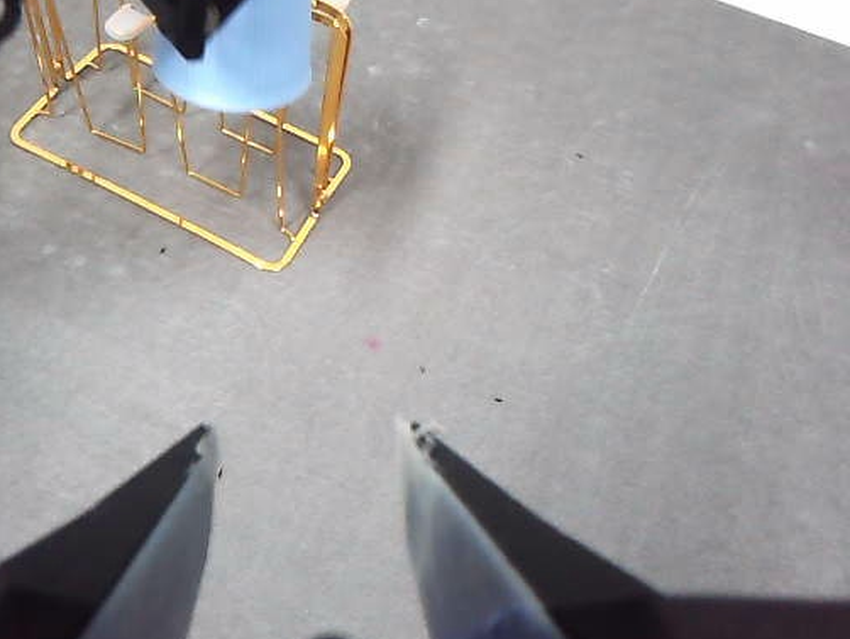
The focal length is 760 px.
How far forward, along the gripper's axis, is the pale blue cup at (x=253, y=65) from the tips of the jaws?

About 28.4 centimeters

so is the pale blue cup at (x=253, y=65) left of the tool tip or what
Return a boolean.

True

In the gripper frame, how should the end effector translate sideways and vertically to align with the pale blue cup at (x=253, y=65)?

Left by 3.4 centimeters, up by 4.2 centimeters

